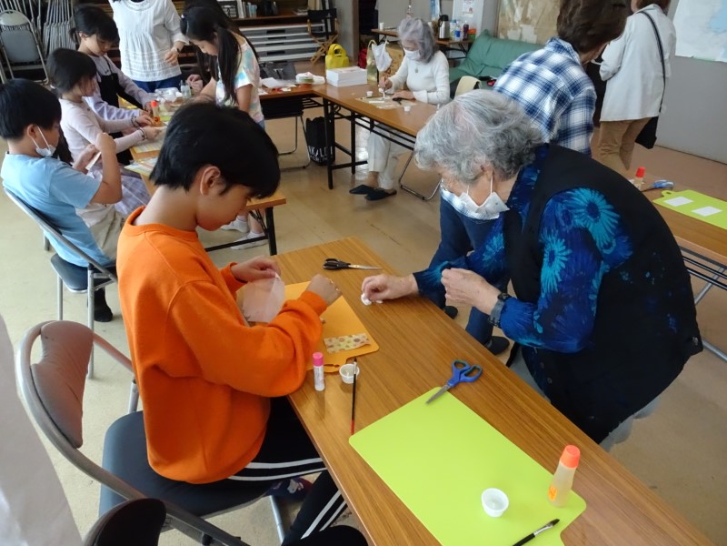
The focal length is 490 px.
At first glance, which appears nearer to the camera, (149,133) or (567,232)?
(567,232)

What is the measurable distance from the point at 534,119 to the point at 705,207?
0.83m

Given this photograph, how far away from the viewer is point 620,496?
84 cm

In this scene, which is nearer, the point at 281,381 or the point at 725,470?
the point at 281,381

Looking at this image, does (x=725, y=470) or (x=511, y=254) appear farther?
(x=725, y=470)

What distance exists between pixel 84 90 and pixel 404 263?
1963 millimetres

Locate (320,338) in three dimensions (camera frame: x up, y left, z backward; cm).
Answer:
(-16, 11, -121)

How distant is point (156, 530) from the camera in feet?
2.31

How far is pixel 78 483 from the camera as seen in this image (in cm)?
171

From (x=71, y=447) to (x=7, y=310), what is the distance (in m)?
2.28

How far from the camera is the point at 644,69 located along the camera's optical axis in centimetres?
309

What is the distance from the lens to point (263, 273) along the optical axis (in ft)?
4.48

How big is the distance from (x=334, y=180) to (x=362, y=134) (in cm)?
146

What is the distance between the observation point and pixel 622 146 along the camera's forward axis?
346cm

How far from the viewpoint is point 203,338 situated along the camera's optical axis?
2.92ft

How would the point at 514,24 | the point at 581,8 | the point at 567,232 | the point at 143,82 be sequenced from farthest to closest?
the point at 514,24 → the point at 143,82 → the point at 581,8 → the point at 567,232

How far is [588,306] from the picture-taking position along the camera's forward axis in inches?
39.6

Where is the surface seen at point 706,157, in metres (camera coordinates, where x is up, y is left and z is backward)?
(1.11, -3.32, -4.73)

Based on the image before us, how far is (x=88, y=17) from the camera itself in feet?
9.47

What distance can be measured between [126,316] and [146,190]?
1.70m

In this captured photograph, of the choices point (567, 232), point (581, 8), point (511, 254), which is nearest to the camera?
point (567, 232)

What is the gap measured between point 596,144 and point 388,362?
11.6ft

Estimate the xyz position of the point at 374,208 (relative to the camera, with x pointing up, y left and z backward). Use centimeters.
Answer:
(50, -9, -382)
